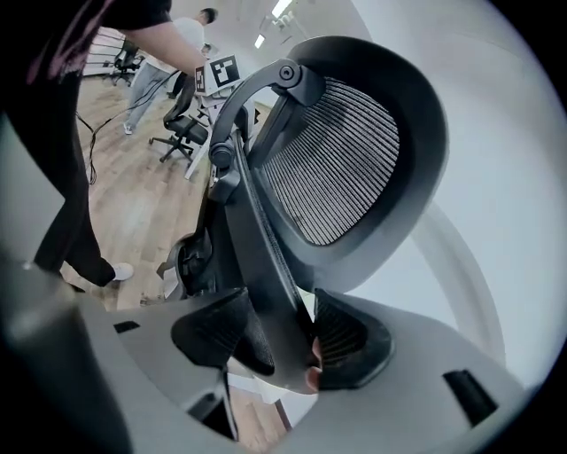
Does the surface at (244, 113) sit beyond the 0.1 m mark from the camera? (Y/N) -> Y
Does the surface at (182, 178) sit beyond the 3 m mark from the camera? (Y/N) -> N
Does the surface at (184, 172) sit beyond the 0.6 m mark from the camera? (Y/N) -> Y
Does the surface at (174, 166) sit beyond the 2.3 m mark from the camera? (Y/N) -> N
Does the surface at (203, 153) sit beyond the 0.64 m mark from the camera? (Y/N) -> Y
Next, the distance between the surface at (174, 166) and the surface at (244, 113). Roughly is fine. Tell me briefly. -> 1.7 m or so.
